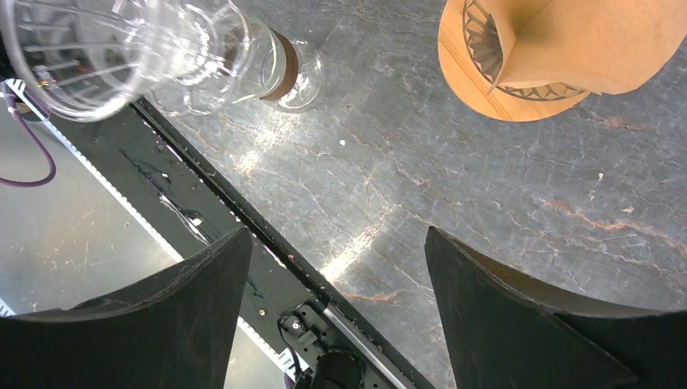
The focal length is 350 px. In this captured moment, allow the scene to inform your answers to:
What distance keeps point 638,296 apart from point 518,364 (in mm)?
443

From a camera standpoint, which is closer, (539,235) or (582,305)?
(582,305)

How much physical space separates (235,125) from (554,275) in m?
0.436

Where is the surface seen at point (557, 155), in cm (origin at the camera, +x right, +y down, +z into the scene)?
(23.7, -4.4, 38.1)

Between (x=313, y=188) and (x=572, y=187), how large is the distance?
0.983 ft

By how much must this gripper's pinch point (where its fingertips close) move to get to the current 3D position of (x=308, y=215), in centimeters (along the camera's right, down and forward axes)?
(-4.3, 0.9, 31.3)

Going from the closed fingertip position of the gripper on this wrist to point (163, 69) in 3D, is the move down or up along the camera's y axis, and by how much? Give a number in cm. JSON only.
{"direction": "up", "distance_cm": 8.0}

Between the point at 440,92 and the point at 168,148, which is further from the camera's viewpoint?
the point at 168,148

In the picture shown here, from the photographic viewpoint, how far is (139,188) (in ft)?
1.670

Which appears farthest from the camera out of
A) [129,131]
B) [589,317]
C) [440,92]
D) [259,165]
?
[129,131]

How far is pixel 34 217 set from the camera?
1.870 ft

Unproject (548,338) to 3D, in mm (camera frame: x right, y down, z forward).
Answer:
(37, 26, 62)

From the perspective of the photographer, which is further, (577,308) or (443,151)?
(443,151)

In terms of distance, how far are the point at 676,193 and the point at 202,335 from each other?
1.554 feet

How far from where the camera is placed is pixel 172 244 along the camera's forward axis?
0.514 metres

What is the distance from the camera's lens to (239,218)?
1.594 ft

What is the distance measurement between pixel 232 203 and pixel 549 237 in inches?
16.03

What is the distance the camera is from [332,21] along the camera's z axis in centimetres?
40.6

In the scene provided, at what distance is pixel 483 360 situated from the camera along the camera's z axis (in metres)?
0.091

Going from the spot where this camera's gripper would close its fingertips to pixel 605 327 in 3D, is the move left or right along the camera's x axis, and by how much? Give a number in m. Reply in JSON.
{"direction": "right", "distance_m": 0.039}

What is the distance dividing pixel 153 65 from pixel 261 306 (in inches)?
15.84

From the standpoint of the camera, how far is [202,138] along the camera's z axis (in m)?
0.475

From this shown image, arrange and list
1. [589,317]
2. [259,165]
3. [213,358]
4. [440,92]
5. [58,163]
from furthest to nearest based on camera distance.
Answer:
[58,163], [259,165], [440,92], [213,358], [589,317]

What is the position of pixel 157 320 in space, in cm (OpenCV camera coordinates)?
(-4.0, 2.7, 7.4)

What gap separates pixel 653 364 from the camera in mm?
45

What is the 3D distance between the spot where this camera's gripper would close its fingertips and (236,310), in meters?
0.049

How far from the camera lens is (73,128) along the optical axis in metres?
0.514
